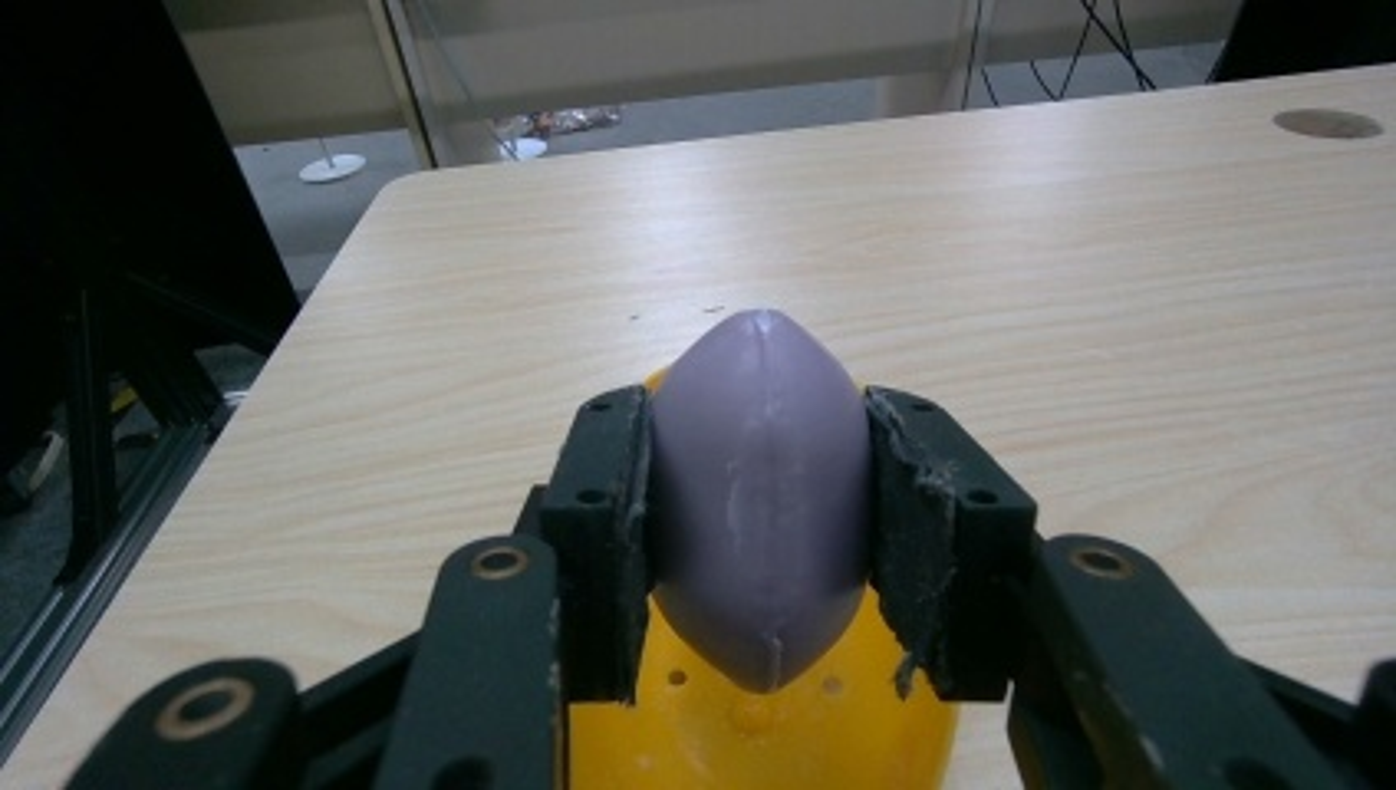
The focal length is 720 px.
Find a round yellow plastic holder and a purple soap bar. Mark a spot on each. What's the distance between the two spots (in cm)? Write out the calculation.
Round yellow plastic holder: at (831, 732), depth ≈ 13.2 cm
Purple soap bar: at (762, 452), depth ≈ 8.3 cm
Offset in the image plane ≈ 5.9 cm
Depth offset = 13.2 − 8.3 = 4.9 cm
Distance = √(offset in the image plane² + depth offset²) = √(5.9² + 4.9²) = 7.7 cm
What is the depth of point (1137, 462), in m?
0.214
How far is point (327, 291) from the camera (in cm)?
33.1
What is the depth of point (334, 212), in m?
2.607
